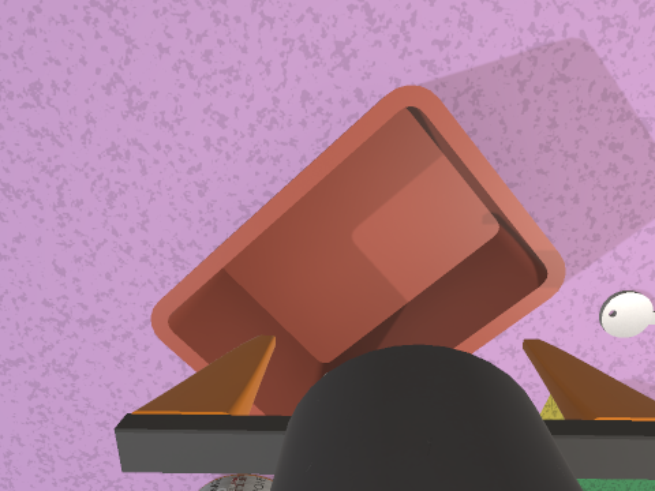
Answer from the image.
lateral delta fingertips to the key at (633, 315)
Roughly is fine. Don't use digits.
one hundred twenty-seven millimetres to the right

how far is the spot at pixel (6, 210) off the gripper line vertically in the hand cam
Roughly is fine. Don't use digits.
twenty-six millimetres up

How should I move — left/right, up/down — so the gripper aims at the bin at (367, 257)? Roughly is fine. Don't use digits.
eleven millimetres to the left and three millimetres up

